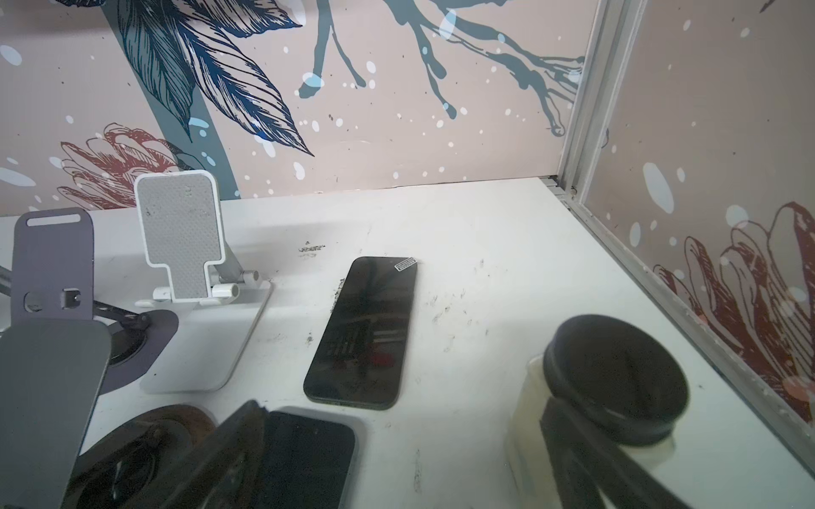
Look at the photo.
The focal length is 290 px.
Right now, the phone at (355,372) is 131 millimetres from the gripper tips.
